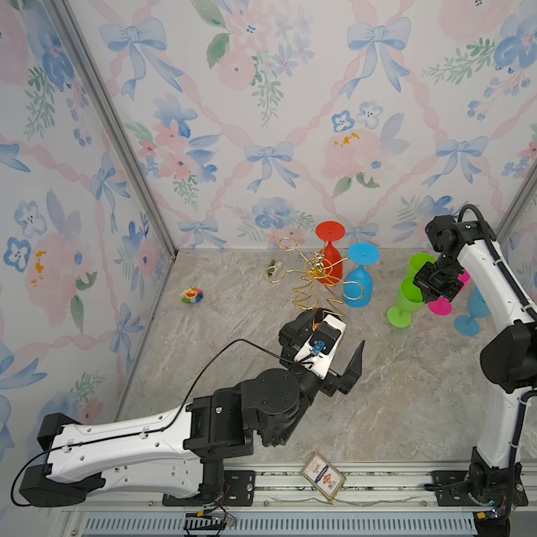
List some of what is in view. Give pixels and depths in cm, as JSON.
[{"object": "diamond printed card", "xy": [317, 470], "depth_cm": 76.9}, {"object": "red wine glass", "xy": [329, 232], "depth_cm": 85.4}, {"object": "colourful small toy", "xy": [191, 296], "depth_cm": 108.6}]
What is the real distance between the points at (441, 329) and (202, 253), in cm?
86.7
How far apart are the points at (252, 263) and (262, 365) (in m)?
0.405
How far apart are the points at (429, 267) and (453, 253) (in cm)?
15.7
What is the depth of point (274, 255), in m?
1.223
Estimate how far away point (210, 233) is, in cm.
121.5
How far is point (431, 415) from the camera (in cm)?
86.8
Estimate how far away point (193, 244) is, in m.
1.252
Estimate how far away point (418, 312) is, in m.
1.061
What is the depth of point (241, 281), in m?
1.152
